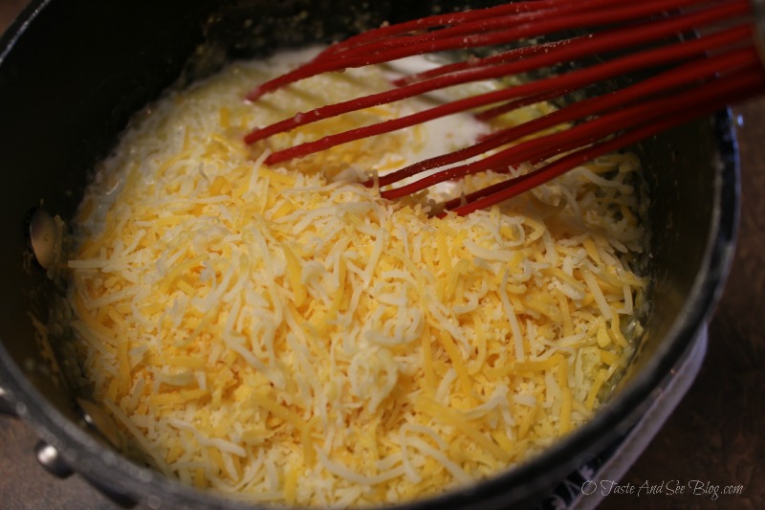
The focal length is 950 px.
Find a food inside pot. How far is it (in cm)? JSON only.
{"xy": [340, 301], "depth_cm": 27.6}
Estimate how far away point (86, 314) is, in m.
0.291
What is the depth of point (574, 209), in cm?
30.6
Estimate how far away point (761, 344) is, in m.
0.349
